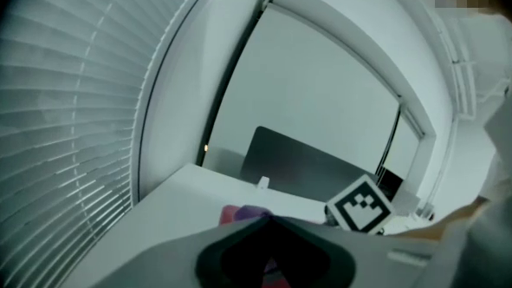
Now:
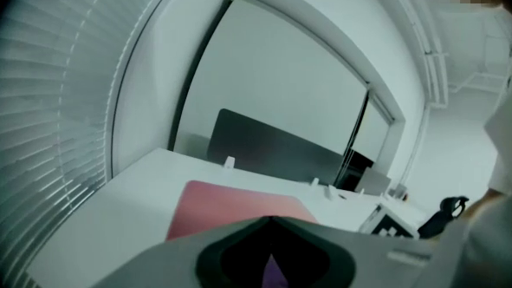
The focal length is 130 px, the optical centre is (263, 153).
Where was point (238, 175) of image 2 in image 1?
[272, 196]
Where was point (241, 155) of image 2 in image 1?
[275, 176]
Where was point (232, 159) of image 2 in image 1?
[266, 179]
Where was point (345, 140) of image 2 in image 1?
[377, 158]
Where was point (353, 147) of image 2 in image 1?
[385, 165]
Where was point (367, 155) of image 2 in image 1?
[398, 173]
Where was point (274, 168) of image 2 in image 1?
[307, 189]
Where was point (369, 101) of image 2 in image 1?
[401, 116]
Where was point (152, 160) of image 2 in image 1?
[182, 176]
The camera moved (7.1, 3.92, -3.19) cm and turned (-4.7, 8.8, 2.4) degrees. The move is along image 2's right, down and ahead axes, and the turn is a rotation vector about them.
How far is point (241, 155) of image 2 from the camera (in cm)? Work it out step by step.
Same point in image 1: (275, 176)
Lens distortion: small
With the camera's turn undone = (275, 176) rotated by (4.7, -8.8, -2.4) degrees = (256, 165)
Disparity in x = 256 - 241 = 15 px
Pixels from centre = 256 - 263 = -7 px
Depth = (focal length * move right - pixels from centre * move ahead) / disparity = (130 * 7.1 - (-7) * (-3.19)) / 15 = (923 - 22.33) / 15 = 900.67 / 15 = 60.0 cm
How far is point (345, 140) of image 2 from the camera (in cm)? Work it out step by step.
Same point in image 1: (377, 158)
Lens distortion: too large to triangulate
Depth by eye ~ 106.7 cm
